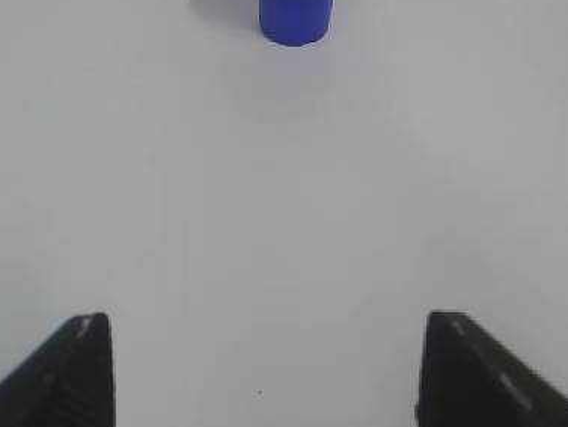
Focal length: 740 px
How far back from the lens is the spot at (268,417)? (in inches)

14.4 in

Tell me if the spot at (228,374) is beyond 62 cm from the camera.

no

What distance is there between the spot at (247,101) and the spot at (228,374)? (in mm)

190 mm

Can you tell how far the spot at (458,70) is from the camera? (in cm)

51.2 cm

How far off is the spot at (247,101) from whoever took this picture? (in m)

0.487 m

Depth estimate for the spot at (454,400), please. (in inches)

4.2 in

